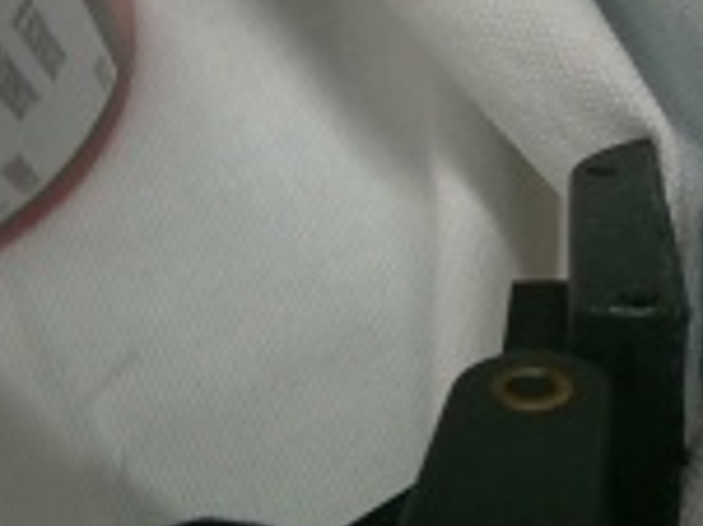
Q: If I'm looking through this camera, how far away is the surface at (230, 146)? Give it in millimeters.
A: 141 mm.
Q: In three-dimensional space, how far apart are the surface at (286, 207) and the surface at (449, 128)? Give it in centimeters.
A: 2.7 cm.
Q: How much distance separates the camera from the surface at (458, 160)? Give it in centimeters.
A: 12.3 cm.
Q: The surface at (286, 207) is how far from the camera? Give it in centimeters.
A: 14.0 cm.
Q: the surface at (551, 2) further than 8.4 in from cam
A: No.
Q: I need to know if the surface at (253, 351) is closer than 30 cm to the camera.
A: Yes.
